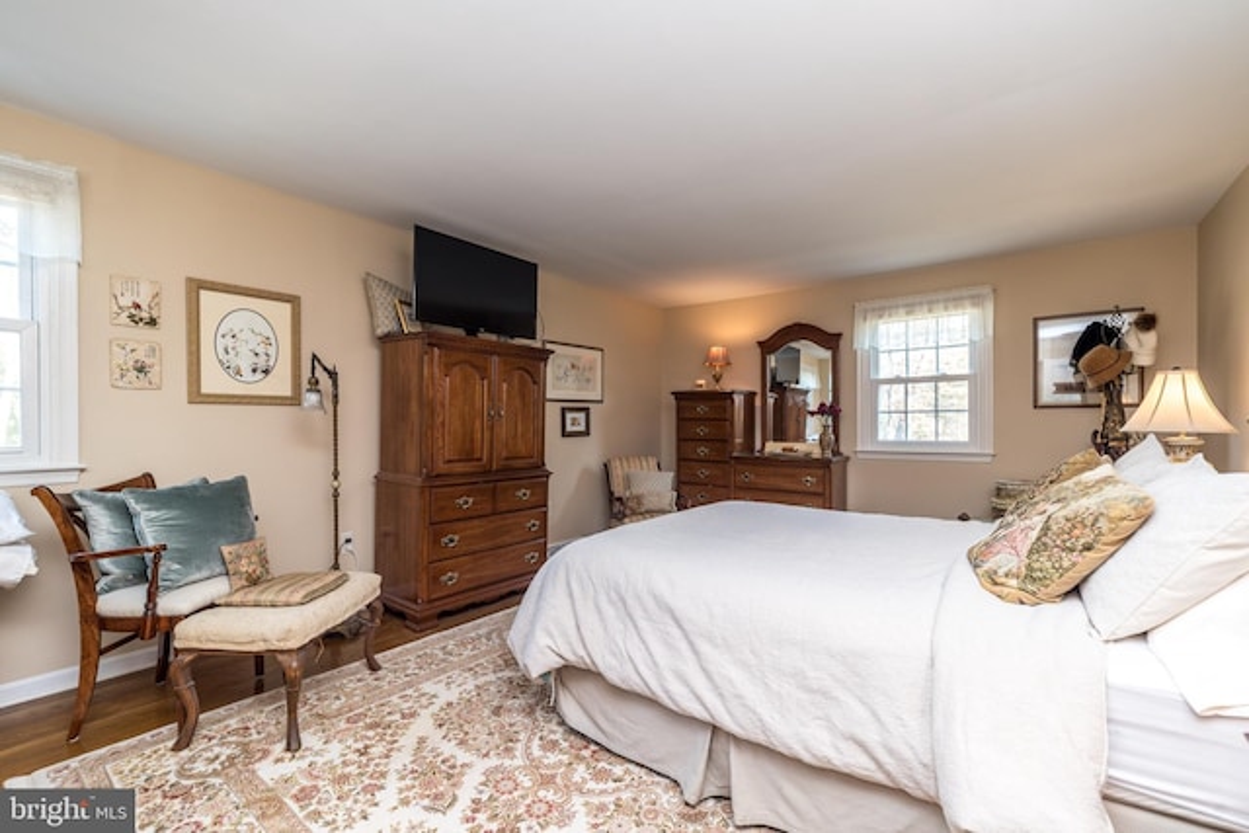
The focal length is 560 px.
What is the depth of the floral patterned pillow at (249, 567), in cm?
237.7
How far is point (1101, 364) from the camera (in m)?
3.504
